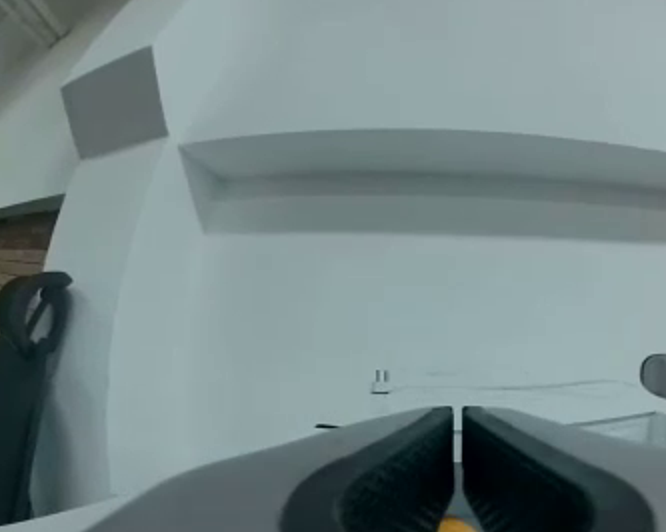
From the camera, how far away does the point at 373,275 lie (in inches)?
24.76

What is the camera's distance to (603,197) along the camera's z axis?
19.53 inches

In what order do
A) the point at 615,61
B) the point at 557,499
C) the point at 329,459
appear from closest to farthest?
the point at 557,499 → the point at 329,459 → the point at 615,61

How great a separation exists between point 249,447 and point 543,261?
0.74 m

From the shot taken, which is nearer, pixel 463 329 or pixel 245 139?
pixel 463 329

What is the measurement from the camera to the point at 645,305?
412 mm

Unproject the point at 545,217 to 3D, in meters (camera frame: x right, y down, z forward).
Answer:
(0.450, -0.108, 0.536)

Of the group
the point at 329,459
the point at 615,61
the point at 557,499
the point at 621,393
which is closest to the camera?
the point at 557,499

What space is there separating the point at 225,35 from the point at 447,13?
594 mm

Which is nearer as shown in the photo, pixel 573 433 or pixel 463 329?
pixel 573 433

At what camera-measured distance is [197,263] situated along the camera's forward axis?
0.77 metres

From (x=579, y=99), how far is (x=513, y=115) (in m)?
0.17

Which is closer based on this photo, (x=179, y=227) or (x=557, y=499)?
(x=557, y=499)

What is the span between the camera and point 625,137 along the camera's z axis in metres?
0.36

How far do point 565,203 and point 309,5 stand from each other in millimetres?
896

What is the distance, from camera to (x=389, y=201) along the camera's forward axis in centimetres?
66.0

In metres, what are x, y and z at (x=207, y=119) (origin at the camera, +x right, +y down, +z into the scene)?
(-0.304, -0.323, 0.679)

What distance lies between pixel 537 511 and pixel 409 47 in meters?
0.77

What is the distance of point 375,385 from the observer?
0.47m

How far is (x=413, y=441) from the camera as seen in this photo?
0.265 feet

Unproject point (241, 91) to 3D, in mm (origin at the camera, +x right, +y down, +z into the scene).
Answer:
(-236, -395, 677)

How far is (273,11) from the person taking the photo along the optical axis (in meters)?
0.78

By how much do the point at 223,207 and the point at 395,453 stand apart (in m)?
0.81
